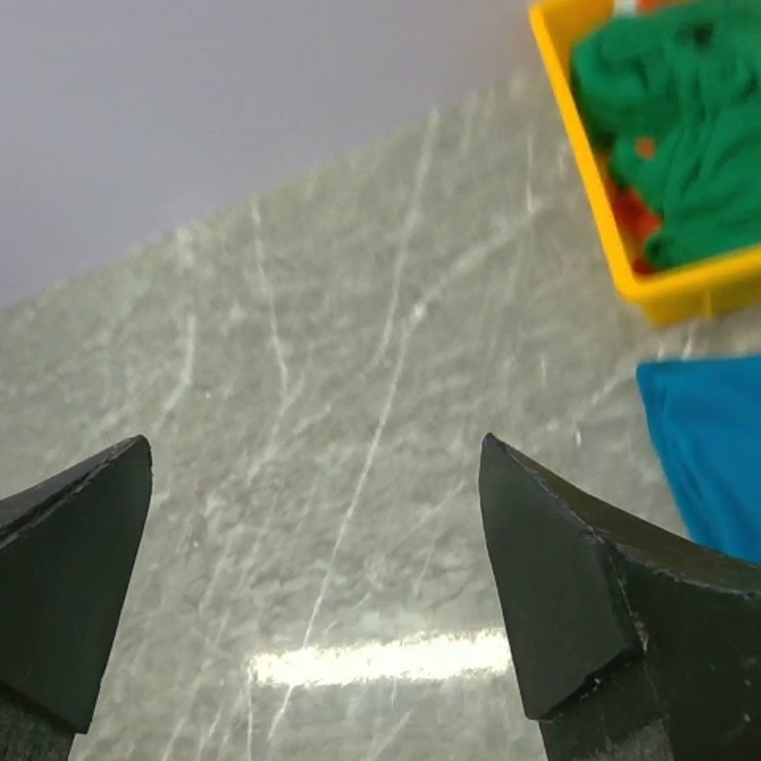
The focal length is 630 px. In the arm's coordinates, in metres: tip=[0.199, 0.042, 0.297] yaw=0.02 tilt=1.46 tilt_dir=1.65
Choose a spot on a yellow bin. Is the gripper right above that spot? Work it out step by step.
Yellow bin: pixel (722, 284)
Spot straight below the gripper: (578, 648)
Error right in the picture ≈ 0.133 m
Error up in the picture ≈ 0.190 m
Picture right, in the arm's axes = (cos(yaw), sin(yaw)) = (cos(0.02), sin(0.02)) = (1.000, 0.020)
Picture up, in the arm's axes = (-sin(yaw), cos(yaw)) = (-0.020, 1.000)
Move = error right × picture right + error up × picture up = 0.133 × (1.000, 0.020) + 0.190 × (-0.020, 1.000) = (0.129, 0.193) m
Target = tip + move = (0.199, 0.042) + (0.129, 0.193) = (0.328, 0.235) m
Length of the move = √(0.129² + 0.193²) = 0.232 m
Lined up (within 0.02 m)? 0.232 ≥ 0.02, so no
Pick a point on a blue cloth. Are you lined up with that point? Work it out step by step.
Blue cloth: pixel (739, 427)
Spot straight below the gripper: (578, 648)
Error right in the picture ≈ 0.117 m
Error up in the picture ≈ 0.108 m
Picture right, in the arm's axes = (cos(yaw), sin(yaw)) = (cos(0.02), sin(0.02)) = (1.000, 0.020)
Picture up, in the arm's axes = (-sin(yaw), cos(yaw)) = (-0.020, 1.000)
Move = error right × picture right + error up × picture up = 0.117 × (1.000, 0.020) + 0.108 × (-0.020, 1.000) = (0.115, 0.110) m
Target = tip + move = (0.199, 0.042) + (0.115, 0.110) = (0.314, 0.152) m
Length of the move = √(0.115² + 0.110²) = 0.159 m
Lined up (within 0.02 m)? 0.159 ≥ 0.02, so no
